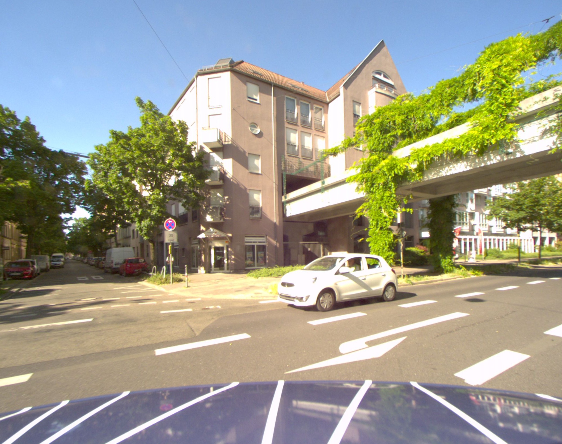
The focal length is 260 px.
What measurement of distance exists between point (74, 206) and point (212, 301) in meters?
31.9

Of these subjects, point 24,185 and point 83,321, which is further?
point 24,185

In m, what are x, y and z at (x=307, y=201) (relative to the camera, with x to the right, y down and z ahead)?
(1.90, -1.43, 18.88)

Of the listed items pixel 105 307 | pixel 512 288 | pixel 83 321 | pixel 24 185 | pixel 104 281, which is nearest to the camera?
pixel 83 321

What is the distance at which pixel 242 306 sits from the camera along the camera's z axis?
784cm

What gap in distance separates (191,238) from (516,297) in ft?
66.0

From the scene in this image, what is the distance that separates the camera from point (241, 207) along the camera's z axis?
19.7 m

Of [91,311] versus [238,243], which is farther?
[238,243]

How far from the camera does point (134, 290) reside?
1224 cm

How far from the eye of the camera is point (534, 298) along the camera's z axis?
28.2ft

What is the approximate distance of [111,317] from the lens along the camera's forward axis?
6.63 m

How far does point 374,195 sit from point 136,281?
50.3ft

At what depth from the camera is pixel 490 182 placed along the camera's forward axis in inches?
496

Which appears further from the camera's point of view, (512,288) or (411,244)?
(411,244)

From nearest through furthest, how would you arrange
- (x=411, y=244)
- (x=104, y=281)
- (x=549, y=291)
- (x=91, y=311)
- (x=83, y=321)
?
1. (x=83, y=321)
2. (x=91, y=311)
3. (x=549, y=291)
4. (x=104, y=281)
5. (x=411, y=244)

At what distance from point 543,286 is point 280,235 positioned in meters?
15.6

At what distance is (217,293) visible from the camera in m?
10.5

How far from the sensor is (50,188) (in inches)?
964

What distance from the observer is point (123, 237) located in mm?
48960

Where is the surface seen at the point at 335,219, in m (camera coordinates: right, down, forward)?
(4.91, -0.14, 23.54)

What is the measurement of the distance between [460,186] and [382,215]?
495 cm

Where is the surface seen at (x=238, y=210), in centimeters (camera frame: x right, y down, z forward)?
(-324, -80, 1957)

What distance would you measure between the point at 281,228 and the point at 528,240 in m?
45.6
